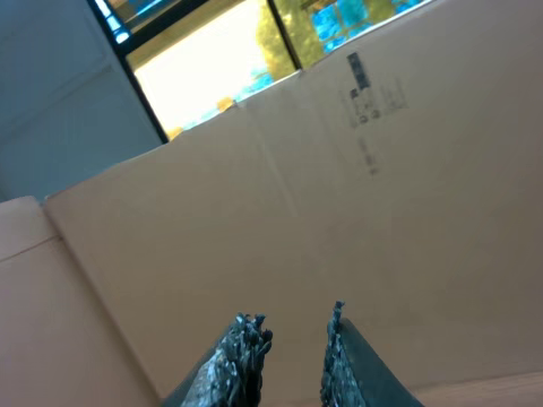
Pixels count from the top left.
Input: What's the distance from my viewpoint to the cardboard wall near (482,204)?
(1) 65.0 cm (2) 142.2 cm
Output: 1
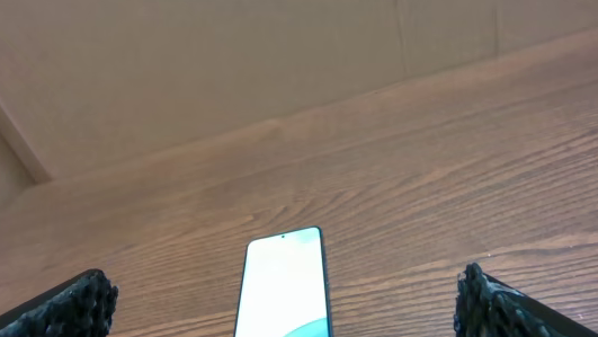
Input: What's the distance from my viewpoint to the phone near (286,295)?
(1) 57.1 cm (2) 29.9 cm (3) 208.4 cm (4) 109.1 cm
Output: 2
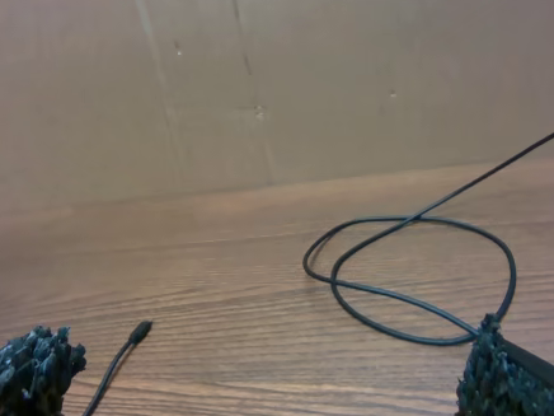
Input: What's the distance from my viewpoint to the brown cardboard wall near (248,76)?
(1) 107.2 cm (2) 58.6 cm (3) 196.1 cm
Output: 2
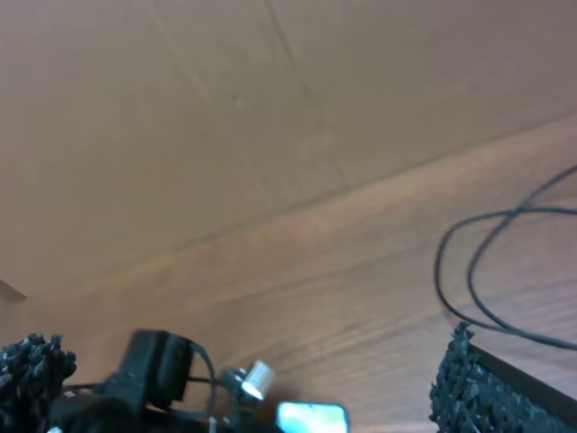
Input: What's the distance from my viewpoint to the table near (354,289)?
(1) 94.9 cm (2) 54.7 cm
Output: 2
